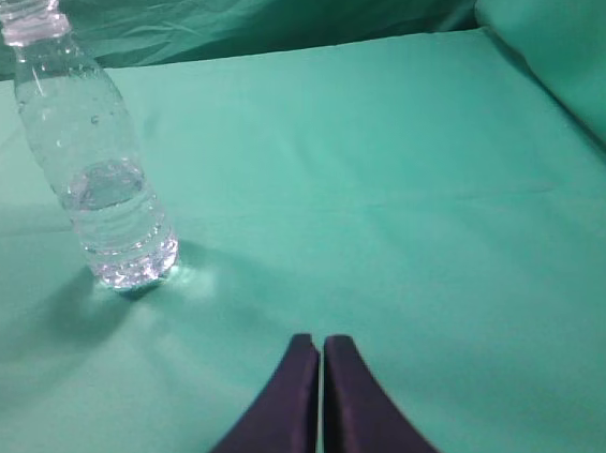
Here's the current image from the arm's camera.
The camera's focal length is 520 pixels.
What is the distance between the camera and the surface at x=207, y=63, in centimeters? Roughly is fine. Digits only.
67

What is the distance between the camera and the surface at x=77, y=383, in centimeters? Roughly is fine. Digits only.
29

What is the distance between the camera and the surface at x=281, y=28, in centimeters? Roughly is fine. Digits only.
67

